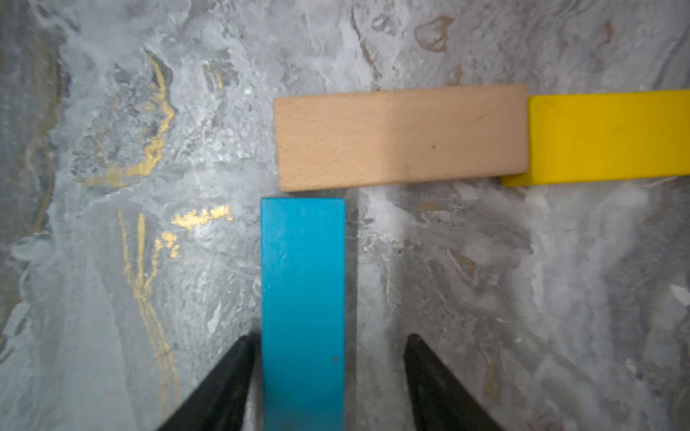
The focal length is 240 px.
Operator: Looking at this frame, should the TCP go left to align with the blue block?
1) Yes
2) No
Robot: 1)
Operator: What's the remaining forward stroke to the blue block in cm?
Robot: 0.8 centimetres
